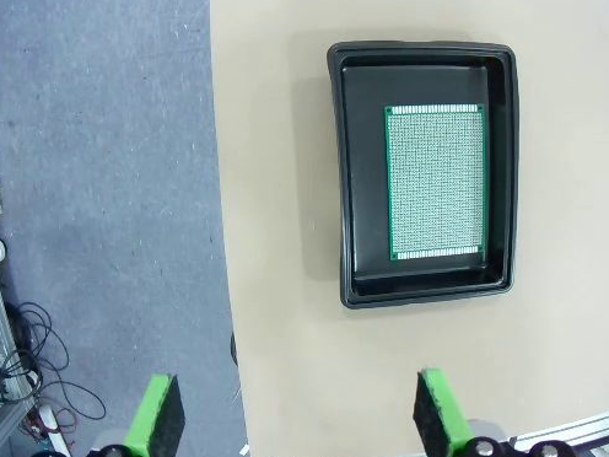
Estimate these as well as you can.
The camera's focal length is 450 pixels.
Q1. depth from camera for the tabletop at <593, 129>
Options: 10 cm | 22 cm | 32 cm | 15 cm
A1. 32 cm

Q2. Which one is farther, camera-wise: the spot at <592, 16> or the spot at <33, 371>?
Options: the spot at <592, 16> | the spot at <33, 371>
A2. the spot at <33, 371>

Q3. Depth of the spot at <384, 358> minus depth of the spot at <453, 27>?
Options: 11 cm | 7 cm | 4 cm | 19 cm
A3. 7 cm

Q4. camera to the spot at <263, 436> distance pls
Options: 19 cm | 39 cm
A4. 39 cm

